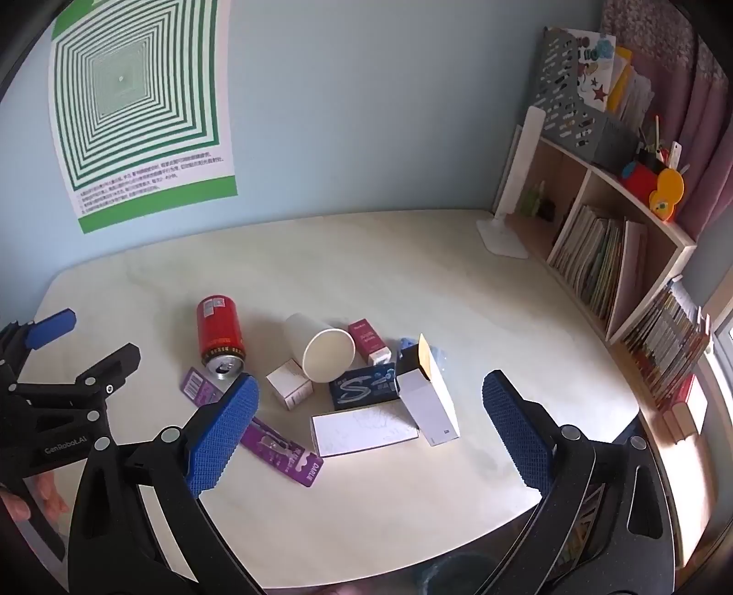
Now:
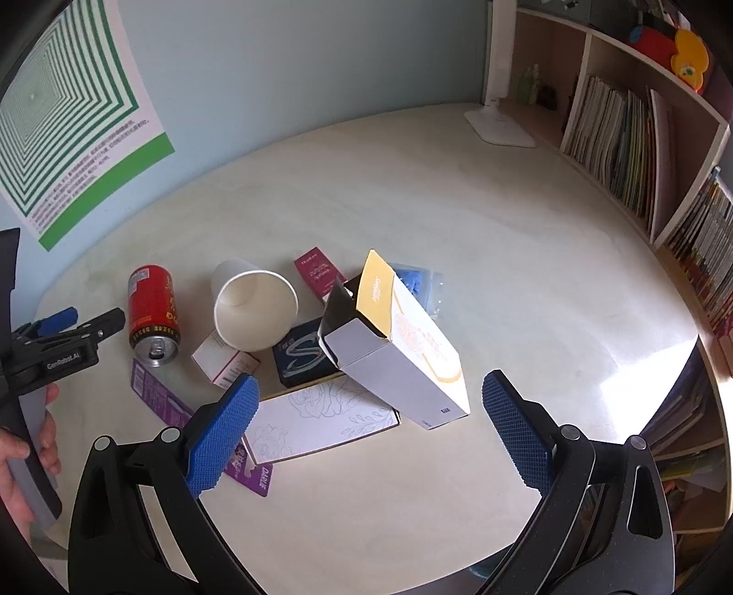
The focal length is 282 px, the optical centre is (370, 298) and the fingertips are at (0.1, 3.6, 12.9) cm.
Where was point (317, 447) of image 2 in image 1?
[365, 447]
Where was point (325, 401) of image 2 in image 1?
[376, 418]
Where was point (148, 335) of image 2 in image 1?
[225, 354]
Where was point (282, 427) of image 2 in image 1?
[345, 432]
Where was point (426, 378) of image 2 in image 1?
[442, 407]
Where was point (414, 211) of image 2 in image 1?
[428, 301]
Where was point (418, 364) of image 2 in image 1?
[441, 398]
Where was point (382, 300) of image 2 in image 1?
[426, 361]
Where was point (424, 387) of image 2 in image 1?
[439, 414]
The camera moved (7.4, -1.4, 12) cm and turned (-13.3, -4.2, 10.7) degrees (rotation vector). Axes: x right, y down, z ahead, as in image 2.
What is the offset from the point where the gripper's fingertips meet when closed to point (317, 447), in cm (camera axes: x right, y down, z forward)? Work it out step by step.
Same point in image 1: (365, 447)
Lens distortion: too large to triangulate
Depth by eye: about 16.6 cm
Right of the camera: about -3.5 cm
Down from the camera: about 9.9 cm
From the fingertips = (right, down, depth) - fingertips = (-3.5, 9.9, 16.6) - (0.1, 3.6, 12.9) = (-3.6, 6.3, 3.7) cm
Between the fingers? no
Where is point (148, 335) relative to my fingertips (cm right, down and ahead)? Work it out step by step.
Same point in image 1: (225, 354)
Lens distortion: too large to triangulate
Depth by eye: about 21.1 cm
Right of the camera: about -21.7 cm
Down from the camera: about 3.7 cm
From the fingertips = (right, down, depth) - fingertips = (-21.7, 3.7, 21.1) - (0.1, 3.6, 12.9) = (-21.8, 0.1, 8.2) cm
Between the fingers? no
